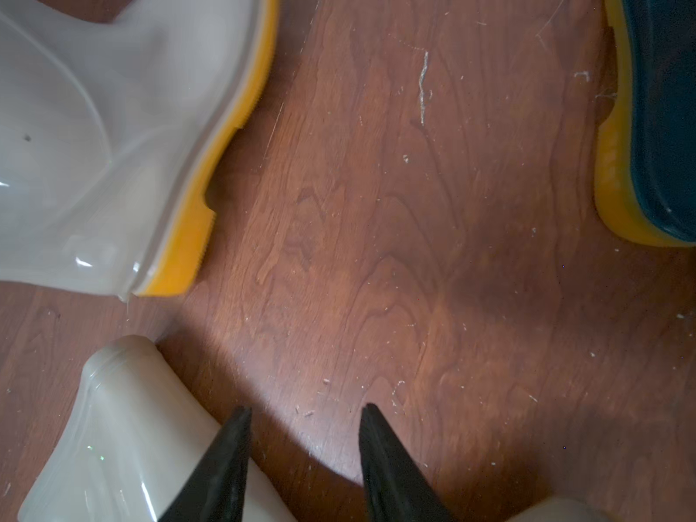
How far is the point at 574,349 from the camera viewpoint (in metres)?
0.190

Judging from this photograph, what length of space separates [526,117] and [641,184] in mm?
70

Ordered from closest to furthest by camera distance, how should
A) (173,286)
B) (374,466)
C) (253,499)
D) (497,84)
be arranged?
(374,466)
(253,499)
(173,286)
(497,84)

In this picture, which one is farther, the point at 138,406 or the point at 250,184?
the point at 250,184

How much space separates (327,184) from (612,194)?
0.163 meters

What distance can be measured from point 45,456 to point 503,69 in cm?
44.6

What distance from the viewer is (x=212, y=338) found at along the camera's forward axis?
20.8cm

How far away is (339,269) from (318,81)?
134 mm

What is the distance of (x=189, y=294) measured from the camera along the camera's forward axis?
0.698ft

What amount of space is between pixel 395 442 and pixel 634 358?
181 millimetres

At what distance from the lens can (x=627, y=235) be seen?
18.8 cm

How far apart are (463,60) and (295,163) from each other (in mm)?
132

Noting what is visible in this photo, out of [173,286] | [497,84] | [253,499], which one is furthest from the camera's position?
[497,84]

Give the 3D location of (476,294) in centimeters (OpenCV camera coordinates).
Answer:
(7.8, 1.9, 19.7)

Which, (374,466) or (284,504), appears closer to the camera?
(374,466)

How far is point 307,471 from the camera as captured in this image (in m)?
0.194

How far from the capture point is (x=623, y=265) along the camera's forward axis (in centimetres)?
19.2

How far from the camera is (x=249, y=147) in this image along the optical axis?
8.64 inches

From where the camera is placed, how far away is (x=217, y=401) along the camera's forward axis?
0.204m

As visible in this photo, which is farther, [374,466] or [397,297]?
[397,297]

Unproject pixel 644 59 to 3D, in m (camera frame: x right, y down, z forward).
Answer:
(0.155, -0.100, 0.178)

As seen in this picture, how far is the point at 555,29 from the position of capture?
209mm

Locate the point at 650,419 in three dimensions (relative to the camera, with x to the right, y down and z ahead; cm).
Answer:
(15.9, 7.9, 18.4)
